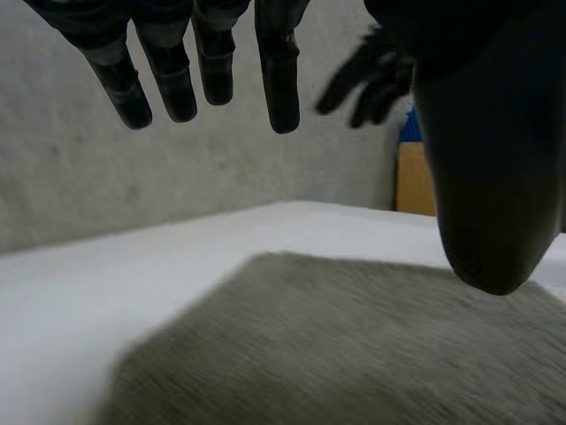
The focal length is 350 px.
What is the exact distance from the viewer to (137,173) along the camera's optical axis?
633 millimetres

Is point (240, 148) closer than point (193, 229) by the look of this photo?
No

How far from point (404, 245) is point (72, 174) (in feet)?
1.745

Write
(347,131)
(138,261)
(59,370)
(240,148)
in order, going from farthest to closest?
1. (347,131)
2. (240,148)
3. (138,261)
4. (59,370)

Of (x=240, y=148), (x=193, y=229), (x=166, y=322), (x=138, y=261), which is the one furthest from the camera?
(x=240, y=148)

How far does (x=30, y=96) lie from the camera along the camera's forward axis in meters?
0.506

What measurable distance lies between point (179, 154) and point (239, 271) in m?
0.360

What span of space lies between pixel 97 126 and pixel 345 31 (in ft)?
2.489

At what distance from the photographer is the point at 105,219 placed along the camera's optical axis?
0.602 meters

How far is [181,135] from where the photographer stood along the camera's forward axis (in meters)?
0.686

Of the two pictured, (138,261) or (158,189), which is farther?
(158,189)

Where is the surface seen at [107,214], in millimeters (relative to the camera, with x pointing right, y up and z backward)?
(-308, 1, -604)

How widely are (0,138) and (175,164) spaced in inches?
10.71

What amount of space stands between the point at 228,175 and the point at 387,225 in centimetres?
36.3

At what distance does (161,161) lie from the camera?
0.662 m

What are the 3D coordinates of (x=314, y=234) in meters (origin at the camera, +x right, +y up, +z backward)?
(0.051, -0.031, -0.584)

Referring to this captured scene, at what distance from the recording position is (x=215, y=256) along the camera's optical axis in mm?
486

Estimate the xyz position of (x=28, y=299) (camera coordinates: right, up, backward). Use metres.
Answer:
(-0.267, -0.088, -0.360)

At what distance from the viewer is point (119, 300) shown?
1.155 feet

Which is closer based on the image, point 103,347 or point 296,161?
point 103,347

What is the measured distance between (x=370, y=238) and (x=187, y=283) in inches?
11.66

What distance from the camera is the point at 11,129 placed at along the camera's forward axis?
495 millimetres

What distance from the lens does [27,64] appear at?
0.499 meters
